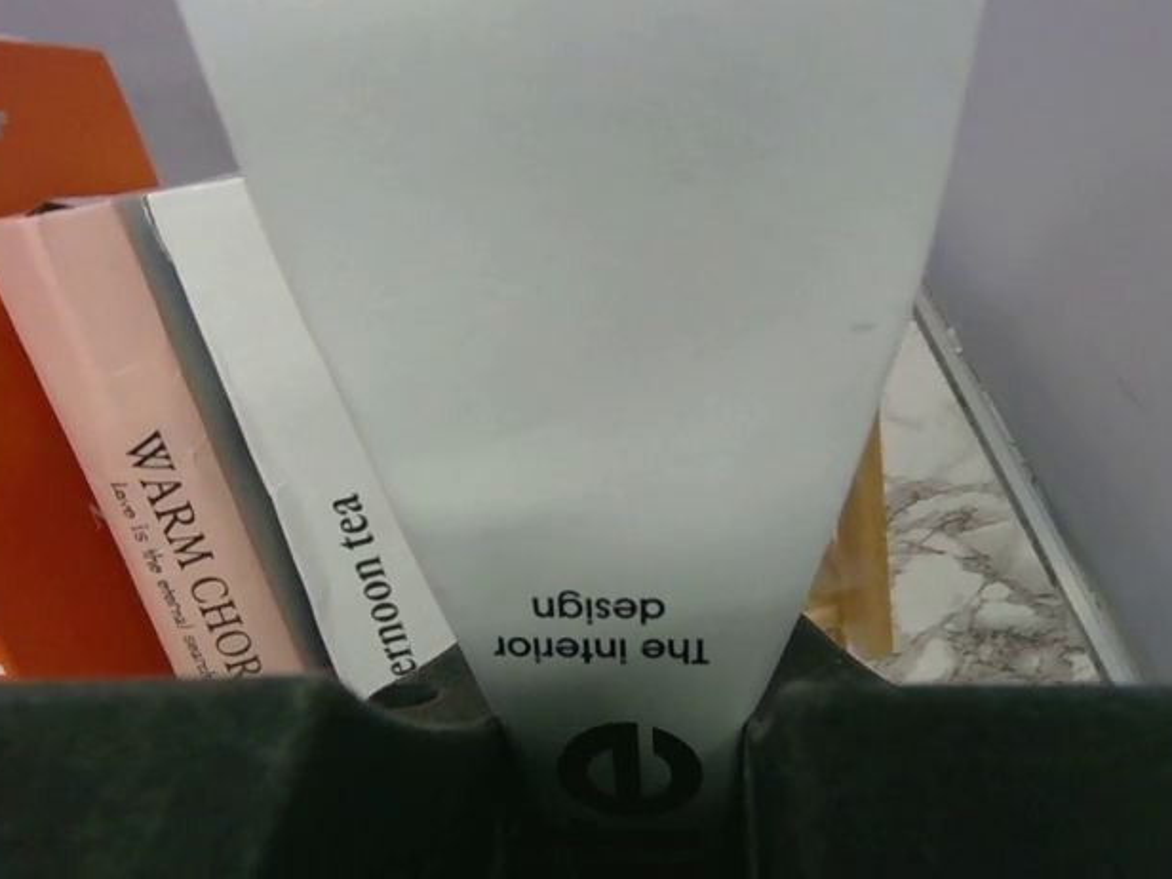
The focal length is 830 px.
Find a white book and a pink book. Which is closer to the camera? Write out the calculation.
White book: at (383, 630), depth ≈ 27.3 cm
Pink book: at (58, 252), depth ≈ 21.1 cm
Comparison: 21.1 < 27.3
Answer: pink book
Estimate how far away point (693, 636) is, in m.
0.072
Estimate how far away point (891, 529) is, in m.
0.491
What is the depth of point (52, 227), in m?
0.209
